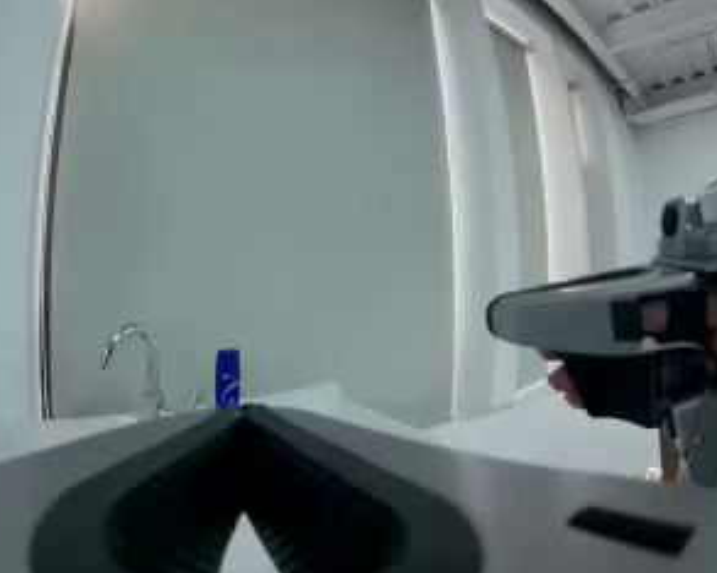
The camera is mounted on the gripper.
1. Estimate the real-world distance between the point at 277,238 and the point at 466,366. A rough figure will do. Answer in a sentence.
It comes to 1.0 m.
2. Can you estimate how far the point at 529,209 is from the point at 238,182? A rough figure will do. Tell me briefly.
Close to 1.7 m.
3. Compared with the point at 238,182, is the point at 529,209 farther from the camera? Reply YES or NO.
YES
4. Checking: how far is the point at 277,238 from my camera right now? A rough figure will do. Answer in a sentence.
It's about 1.0 m away.
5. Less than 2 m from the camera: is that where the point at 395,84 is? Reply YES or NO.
YES
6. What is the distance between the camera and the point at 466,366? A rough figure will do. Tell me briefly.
About 1.6 m.
